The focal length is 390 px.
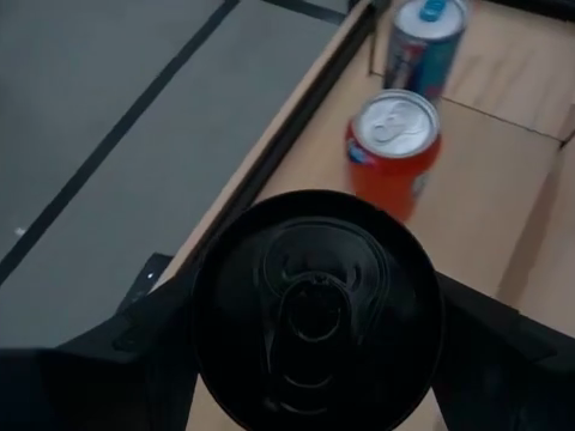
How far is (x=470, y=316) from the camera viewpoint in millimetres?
77

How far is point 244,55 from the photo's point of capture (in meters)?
1.727

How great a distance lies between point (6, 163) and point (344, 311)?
79.07 inches

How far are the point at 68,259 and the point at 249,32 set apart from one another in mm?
1243

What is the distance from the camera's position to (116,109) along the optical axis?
1701mm

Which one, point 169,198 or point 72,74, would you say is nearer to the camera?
point 169,198

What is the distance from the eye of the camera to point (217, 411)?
31.2cm

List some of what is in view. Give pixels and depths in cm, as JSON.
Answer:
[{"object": "can", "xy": [315, 313], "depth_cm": 8.6}]

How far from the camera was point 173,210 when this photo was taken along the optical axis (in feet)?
4.726

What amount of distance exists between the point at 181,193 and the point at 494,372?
1.467 meters

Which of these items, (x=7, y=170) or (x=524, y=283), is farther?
(x=7, y=170)

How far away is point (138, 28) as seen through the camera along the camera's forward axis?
6.324 ft

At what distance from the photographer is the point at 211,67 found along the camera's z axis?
5.644 ft

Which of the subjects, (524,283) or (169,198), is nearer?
(524,283)

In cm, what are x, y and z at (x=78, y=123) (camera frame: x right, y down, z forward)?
(-92.6, -40.6, 169.7)

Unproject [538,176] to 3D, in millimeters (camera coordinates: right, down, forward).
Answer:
(229, -35, 354)

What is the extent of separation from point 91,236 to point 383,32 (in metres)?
1.310

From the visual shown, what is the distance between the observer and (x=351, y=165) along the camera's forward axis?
272mm
